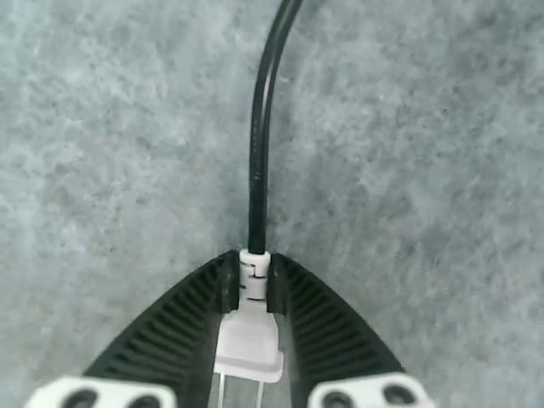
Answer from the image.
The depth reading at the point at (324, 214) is 13 cm.
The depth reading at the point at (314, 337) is 9 cm.
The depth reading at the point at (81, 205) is 12 cm.
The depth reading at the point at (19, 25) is 10 cm.
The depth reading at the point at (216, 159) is 12 cm.
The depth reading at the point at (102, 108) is 11 cm.
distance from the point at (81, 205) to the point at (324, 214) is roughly 8 cm
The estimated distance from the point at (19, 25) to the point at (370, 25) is 9 cm.
